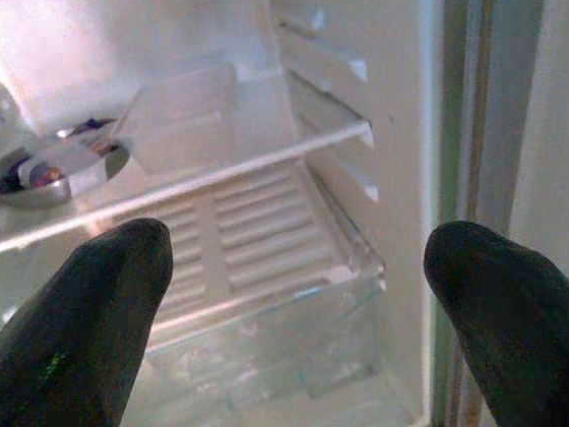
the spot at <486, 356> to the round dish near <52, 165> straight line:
0.380 m.
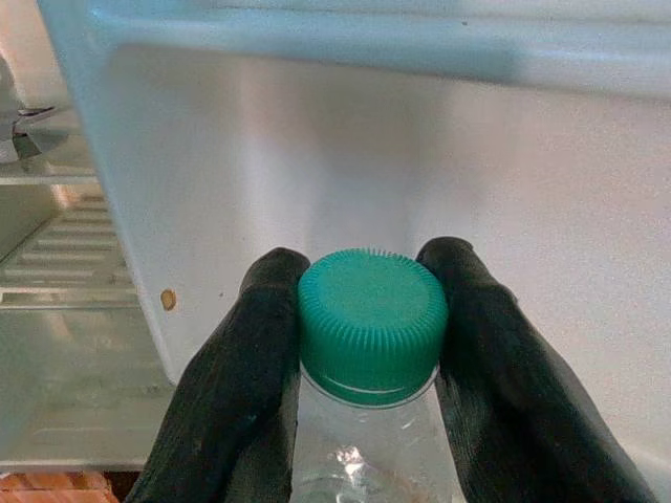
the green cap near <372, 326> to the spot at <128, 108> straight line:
0.161 m.
